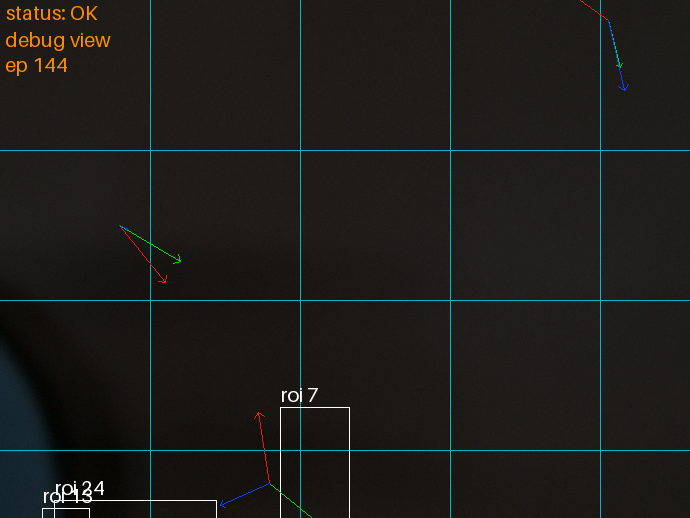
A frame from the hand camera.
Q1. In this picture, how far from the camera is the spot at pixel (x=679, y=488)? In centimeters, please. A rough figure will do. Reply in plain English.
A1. Relative to the camera, the spot at pixel (x=679, y=488) sits at a depth of 24 cm.

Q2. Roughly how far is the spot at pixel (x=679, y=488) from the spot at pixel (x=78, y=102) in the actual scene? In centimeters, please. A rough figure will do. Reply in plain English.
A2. Taking depth into account, the spot at pixel (x=679, y=488) and the spot at pixel (x=78, y=102) are 29 cm apart.

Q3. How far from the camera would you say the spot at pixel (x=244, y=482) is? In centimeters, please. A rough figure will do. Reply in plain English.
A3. The distance from the camera to the spot at pixel (x=244, y=482) is 25 cm.

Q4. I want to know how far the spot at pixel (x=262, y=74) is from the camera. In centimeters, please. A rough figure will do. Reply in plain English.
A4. The camera is separated from the spot at pixel (x=262, y=74) by 25 cm.

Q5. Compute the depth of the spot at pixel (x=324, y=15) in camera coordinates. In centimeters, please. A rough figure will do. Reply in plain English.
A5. The distance from the camera to the spot at pixel (x=324, y=15) comes out to 25 cm.

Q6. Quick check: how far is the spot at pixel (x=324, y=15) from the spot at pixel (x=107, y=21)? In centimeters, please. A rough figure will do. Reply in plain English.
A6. The straight-line distance between the spot at pixel (x=324, y=15) and the spot at pixel (x=107, y=21) is 9 cm.

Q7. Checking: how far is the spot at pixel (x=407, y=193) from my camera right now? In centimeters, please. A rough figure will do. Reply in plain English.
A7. The spot at pixel (x=407, y=193) appears at a camera distance of 25 cm.

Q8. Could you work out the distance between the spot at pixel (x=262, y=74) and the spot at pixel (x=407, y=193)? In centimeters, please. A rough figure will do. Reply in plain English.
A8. From the spot at pixel (x=262, y=74) to the spot at pixel (x=407, y=193) it is 8 cm.

